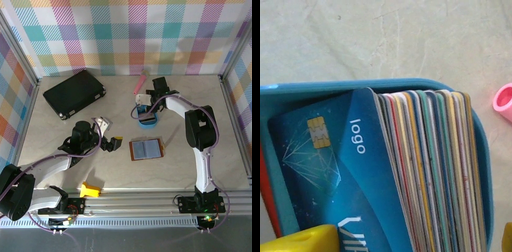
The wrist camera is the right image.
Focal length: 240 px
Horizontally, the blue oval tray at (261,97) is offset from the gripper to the left.
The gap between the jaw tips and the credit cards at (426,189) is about 21 mm.
